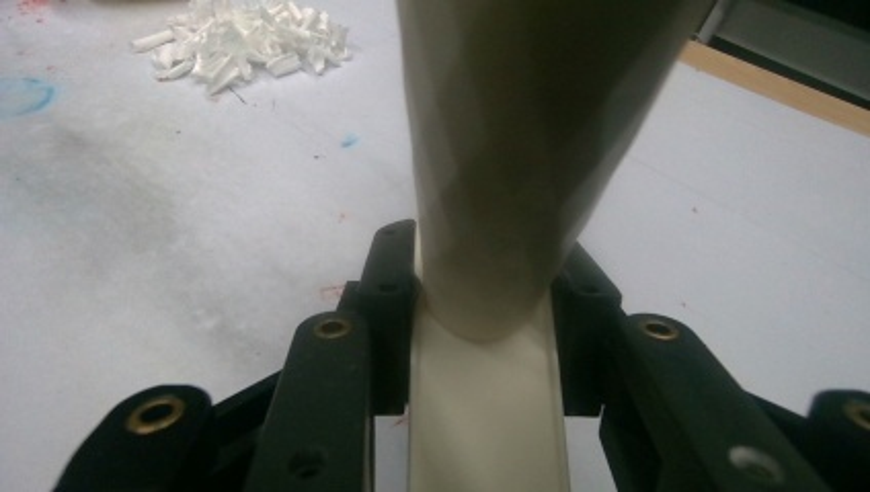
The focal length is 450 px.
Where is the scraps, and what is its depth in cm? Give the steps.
Pixel: (247, 42)
Endpoints: (134, 47), (345, 47)
Apparent size = 345 - 134 = 211 px
True size ~ 14.7 cm
Distance from the camera = focal length * true size / apparent size = 450 * 14.7 / 211 = 31.4 cm
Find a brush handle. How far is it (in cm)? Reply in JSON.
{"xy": [524, 134], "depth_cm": 5.1}
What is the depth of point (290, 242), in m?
0.22
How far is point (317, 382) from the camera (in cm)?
6.1
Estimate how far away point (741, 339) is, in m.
0.21
